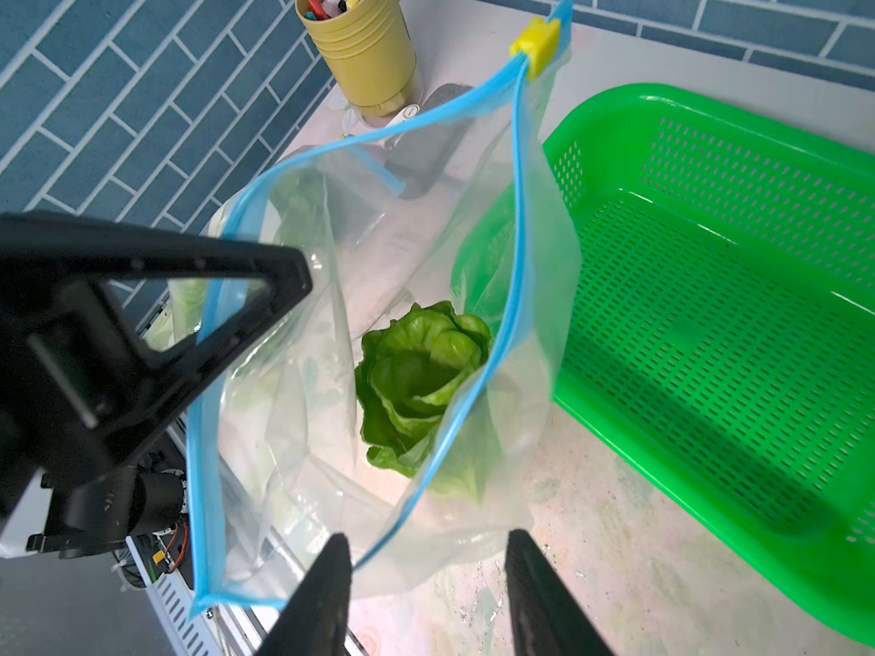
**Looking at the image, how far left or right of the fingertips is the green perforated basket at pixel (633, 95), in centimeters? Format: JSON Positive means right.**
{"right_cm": 19}

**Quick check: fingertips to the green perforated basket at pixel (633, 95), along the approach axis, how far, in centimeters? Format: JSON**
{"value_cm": 33}

